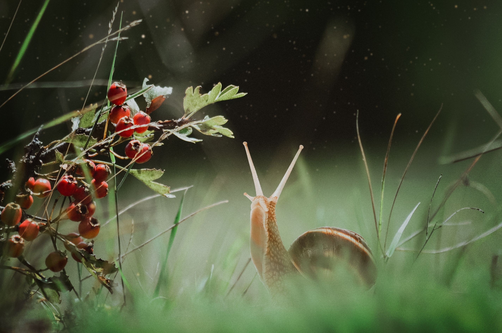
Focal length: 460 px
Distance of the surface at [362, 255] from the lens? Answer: 12.1 centimeters
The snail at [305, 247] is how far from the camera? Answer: 12.6 centimeters
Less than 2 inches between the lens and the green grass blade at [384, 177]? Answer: No
